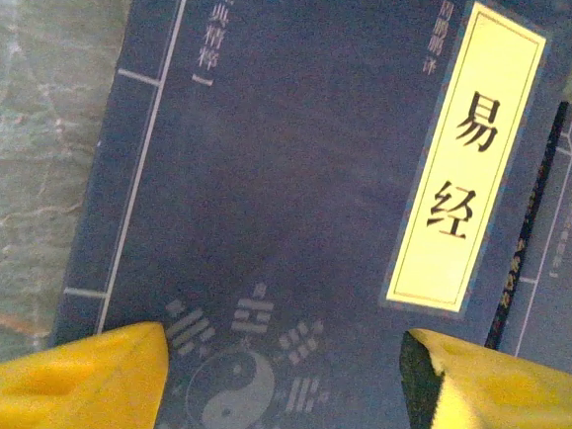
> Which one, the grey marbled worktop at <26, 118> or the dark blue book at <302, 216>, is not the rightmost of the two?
the grey marbled worktop
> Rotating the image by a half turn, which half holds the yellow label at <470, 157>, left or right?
left
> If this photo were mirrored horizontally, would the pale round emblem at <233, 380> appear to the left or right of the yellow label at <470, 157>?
right
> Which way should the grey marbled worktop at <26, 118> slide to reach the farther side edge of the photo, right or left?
right
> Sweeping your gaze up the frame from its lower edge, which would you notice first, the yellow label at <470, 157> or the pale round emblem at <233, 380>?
the pale round emblem
